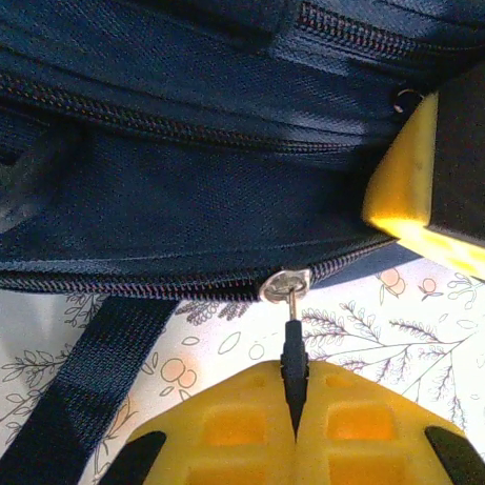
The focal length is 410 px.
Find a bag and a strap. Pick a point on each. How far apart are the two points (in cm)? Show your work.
Bag: at (163, 140), depth ≈ 11.0 cm
Strap: at (51, 450), depth ≈ 13.4 cm
Offset in the image plane ≈ 10.6 cm
Depth offset = 13.4 − 11.0 = 2.4 cm
Distance = √(offset in the image plane² + depth offset²) = √(10.6² + 2.4²) = 10.9 cm
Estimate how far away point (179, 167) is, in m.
0.11
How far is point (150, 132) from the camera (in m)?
0.11
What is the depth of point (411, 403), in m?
0.07
